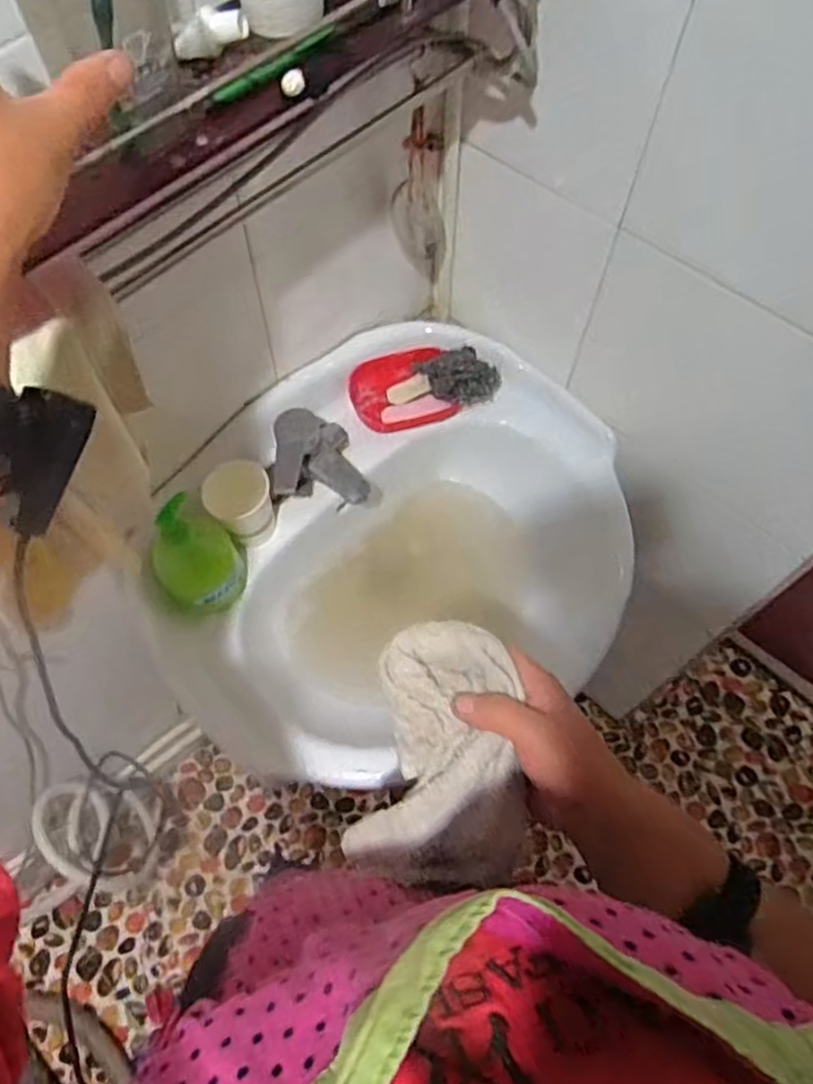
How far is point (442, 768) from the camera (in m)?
0.425
